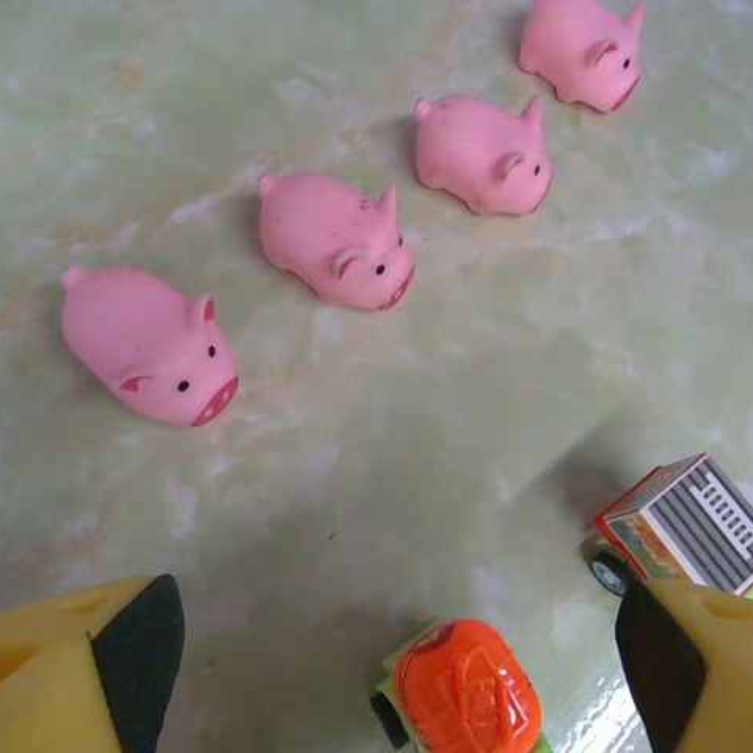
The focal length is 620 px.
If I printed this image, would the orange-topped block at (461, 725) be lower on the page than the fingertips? Yes.
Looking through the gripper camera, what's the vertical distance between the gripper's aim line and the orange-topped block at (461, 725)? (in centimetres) 4.8 cm down relative to the gripper axis.
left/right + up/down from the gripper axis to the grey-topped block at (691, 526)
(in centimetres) Move the gripper 6.7 cm right and 2.8 cm down.
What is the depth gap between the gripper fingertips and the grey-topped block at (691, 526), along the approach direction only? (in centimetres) About 4.1 cm.
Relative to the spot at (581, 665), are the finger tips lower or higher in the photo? In the photo, the finger tips appear higher than the spot at (581, 665).
